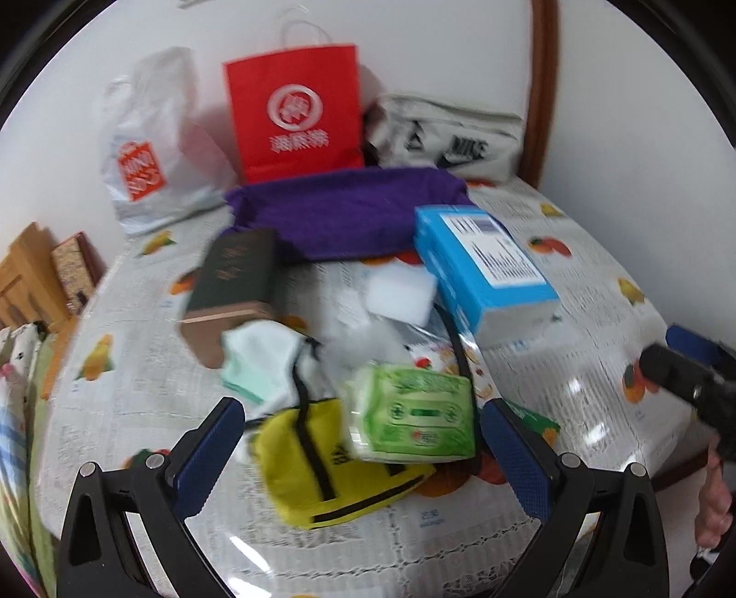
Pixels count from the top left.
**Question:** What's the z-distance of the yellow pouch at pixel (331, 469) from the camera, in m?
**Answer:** About 0.148 meters

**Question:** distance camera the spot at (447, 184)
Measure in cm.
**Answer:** About 39.9 centimeters

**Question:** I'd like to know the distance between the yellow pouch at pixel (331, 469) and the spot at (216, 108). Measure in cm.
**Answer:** About 65.1 centimeters

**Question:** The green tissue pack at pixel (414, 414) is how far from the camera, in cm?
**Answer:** About 15.1 centimeters

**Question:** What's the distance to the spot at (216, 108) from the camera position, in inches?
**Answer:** About 15.9 inches

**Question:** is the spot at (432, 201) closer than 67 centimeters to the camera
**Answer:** Yes

